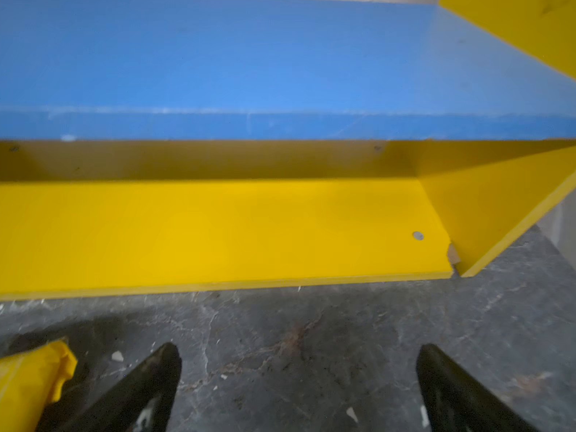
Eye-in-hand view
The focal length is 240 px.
Question: What move in the plane at right angles to the fingers makes the tool tip face the yellow bag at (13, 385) head-on? Round it.
Answer: The gripper is lined up with the yellow bag once it moves 14cm to the left and 3cm down.

Question: Please estimate how far the yellow bag lies ahead of the gripper tips along its pointing axis. Round it.
Answer: Measured along the approach axis, the fingertips are short of the yellow bag by 1cm.

